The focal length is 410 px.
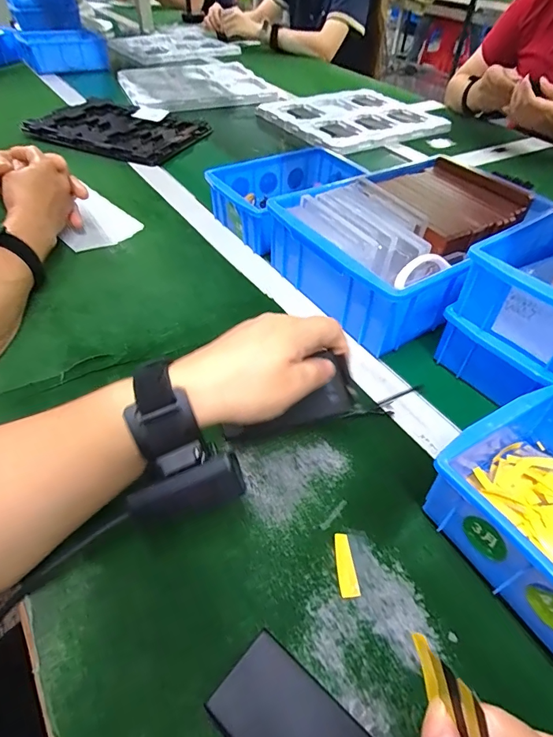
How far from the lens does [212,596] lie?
255mm

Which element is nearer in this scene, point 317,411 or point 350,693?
point 350,693

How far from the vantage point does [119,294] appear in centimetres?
47.0

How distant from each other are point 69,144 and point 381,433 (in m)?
0.767

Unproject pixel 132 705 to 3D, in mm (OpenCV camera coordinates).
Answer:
(-77, 181, 215)

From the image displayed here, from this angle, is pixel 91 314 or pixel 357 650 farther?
pixel 91 314

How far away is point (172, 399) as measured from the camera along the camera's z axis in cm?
22.6

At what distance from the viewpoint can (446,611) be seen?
0.252 metres

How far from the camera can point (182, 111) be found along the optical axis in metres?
0.927

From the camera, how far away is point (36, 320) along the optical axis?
420 mm

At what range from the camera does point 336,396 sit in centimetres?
29.8

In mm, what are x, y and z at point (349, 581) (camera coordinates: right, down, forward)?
(47, 138, 261)

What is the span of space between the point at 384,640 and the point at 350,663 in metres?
0.025

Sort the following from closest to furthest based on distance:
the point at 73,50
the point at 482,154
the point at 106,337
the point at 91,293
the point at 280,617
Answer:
the point at 280,617
the point at 106,337
the point at 91,293
the point at 482,154
the point at 73,50

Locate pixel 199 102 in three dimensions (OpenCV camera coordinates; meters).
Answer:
(-0.172, -0.589, 0.940)

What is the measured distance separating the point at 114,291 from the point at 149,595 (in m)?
0.334

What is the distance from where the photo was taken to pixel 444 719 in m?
0.146

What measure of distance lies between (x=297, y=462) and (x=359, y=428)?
0.206 ft

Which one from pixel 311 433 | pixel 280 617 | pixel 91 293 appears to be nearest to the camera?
pixel 280 617

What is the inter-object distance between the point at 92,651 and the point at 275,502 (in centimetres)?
14.1

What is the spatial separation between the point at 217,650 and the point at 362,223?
0.390 m

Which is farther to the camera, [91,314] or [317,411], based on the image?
[91,314]

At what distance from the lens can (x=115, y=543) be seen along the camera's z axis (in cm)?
27.3
